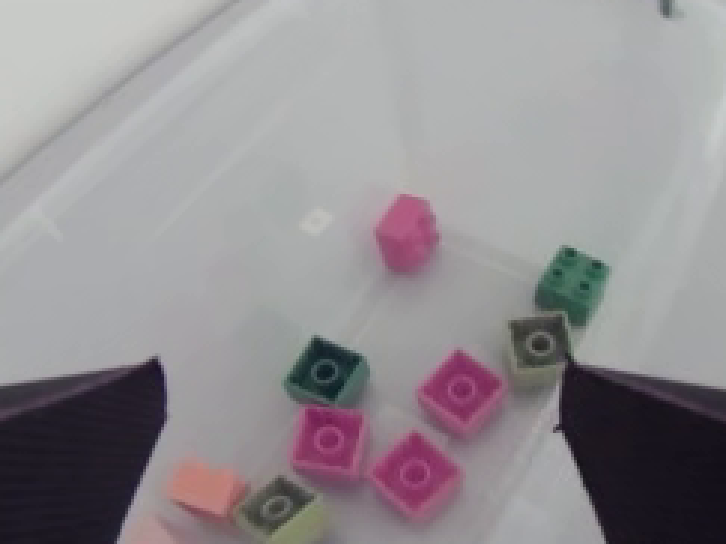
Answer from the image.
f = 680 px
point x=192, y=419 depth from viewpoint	35.1cm
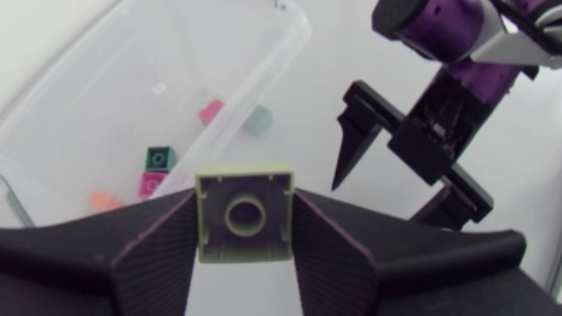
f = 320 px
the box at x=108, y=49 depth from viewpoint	28.0cm
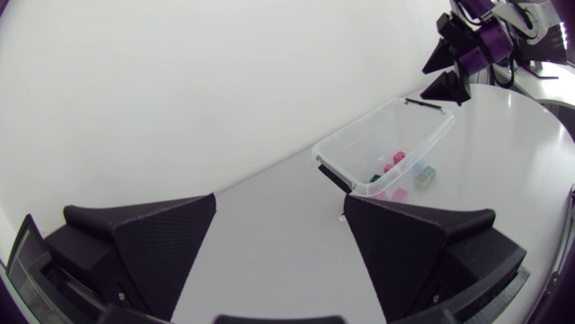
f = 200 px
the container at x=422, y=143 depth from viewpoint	28.2cm
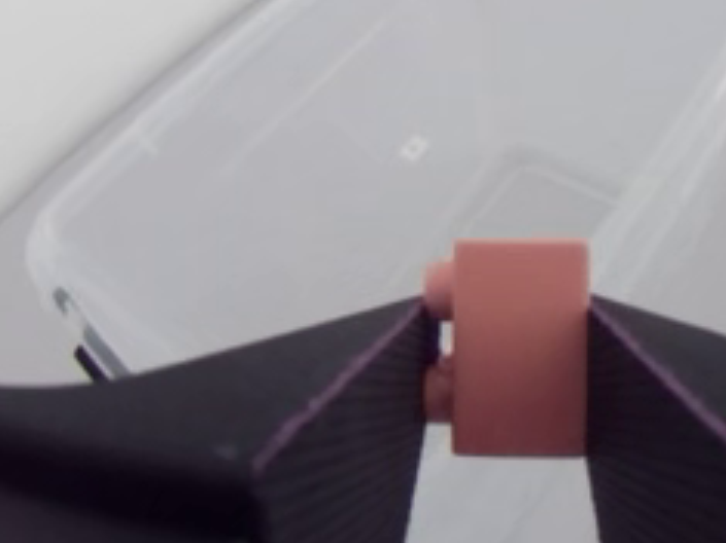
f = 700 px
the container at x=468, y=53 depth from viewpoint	36.8cm
